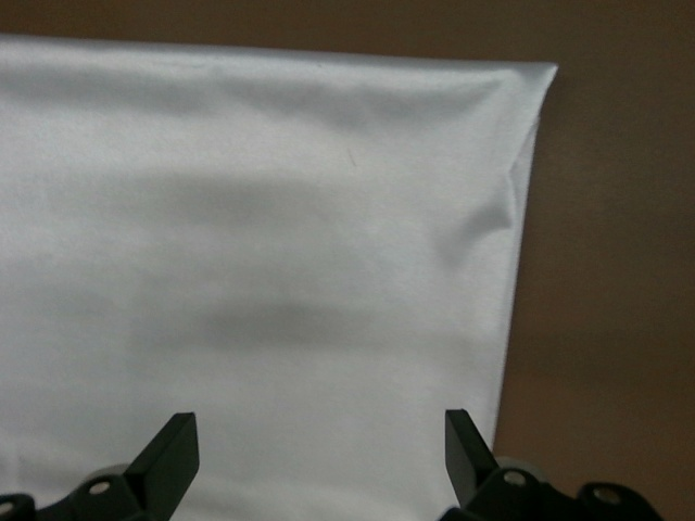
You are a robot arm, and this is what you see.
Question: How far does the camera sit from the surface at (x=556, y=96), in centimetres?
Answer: 25.4 cm

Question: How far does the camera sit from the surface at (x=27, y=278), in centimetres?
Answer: 29.6 cm

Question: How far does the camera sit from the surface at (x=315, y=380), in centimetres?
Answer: 28.7 cm

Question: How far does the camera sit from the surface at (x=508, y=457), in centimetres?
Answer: 28.8 cm

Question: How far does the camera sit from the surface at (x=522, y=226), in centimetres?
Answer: 26.5 cm

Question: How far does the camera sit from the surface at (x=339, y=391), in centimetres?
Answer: 28.6 cm

